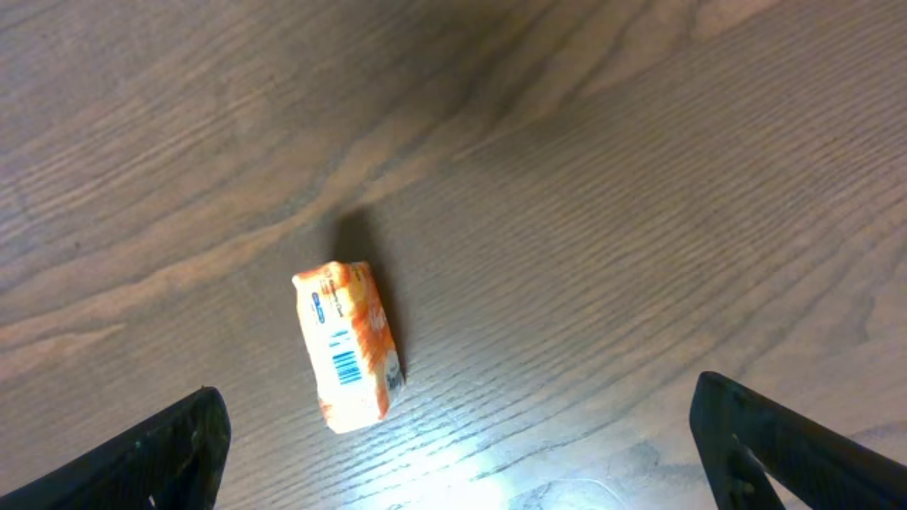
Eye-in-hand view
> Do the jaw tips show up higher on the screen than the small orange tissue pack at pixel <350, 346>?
no
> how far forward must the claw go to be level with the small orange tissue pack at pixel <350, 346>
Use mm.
97
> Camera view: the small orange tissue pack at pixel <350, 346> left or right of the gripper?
left
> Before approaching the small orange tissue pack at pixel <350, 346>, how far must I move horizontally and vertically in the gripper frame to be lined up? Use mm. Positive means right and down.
(-45, 52)
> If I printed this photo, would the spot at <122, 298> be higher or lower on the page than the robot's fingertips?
higher
